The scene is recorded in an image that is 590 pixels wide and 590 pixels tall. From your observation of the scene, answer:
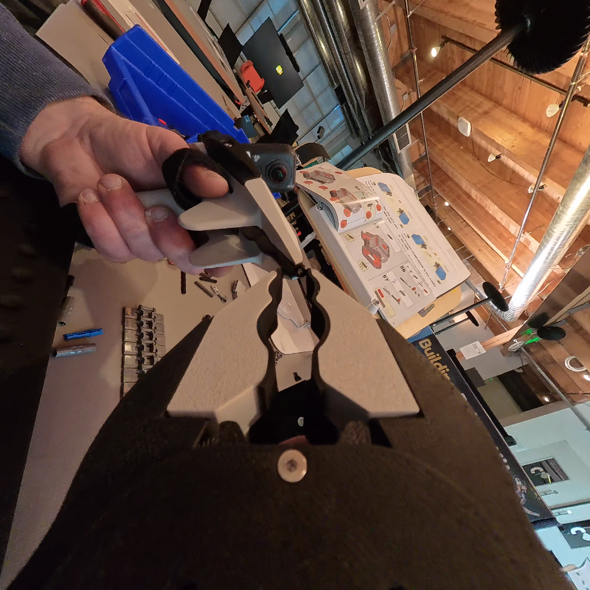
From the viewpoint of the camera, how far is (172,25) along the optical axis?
1.288m

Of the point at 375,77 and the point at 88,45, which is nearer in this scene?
the point at 88,45

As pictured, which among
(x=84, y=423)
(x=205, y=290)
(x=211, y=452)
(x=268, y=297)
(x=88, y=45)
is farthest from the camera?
(x=88, y=45)

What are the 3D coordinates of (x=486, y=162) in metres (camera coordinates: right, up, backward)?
(3.354, 2.312, -4.326)

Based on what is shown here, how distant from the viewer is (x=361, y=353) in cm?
8.0

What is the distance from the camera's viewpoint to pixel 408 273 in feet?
1.494

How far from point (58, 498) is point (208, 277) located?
261 mm

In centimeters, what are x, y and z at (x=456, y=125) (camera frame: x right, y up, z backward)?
(273.8, 286.8, -419.6)

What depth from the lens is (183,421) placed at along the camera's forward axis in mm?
61

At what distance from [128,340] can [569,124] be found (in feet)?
14.767

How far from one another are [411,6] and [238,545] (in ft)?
17.713

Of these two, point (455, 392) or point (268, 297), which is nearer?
point (455, 392)

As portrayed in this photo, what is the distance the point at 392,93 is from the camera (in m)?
4.603

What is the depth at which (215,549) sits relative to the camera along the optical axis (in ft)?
0.129

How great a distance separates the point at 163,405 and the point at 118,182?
163 millimetres

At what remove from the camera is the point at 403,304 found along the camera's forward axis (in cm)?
42.7

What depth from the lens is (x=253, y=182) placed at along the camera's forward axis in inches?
6.17

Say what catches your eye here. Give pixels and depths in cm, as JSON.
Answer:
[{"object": "grey rod", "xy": [75, 349], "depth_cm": 17.9}, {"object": "open booklet", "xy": [383, 239], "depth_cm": 46.1}, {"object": "blue bin", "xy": [166, 86], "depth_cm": 45.4}, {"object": "blue rod", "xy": [83, 333], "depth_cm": 19.0}]
